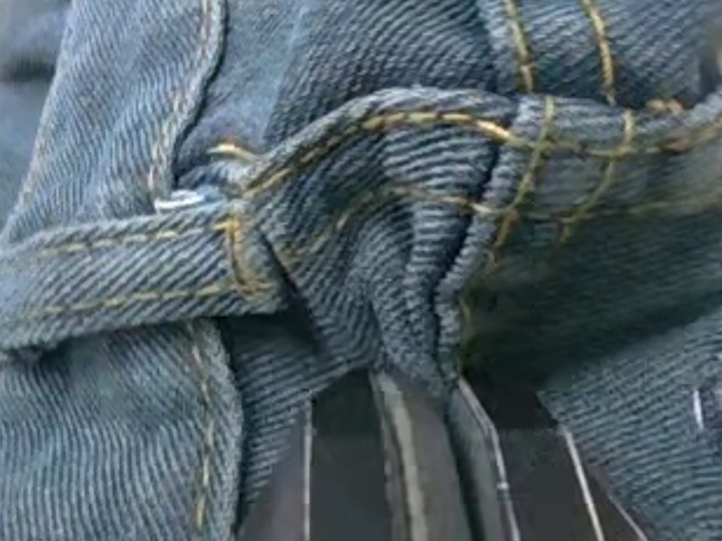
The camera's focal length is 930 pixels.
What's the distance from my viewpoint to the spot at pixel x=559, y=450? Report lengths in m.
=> Around 0.073 meters.
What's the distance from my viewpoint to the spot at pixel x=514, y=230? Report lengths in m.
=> Around 0.087 meters.
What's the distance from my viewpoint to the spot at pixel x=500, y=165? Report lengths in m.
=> Around 0.085 meters.
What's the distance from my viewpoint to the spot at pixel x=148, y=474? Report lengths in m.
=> Around 0.094 meters.
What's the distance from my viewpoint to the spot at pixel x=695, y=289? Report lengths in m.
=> Around 0.097 meters.
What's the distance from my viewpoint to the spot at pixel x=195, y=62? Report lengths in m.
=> Around 0.113 meters.
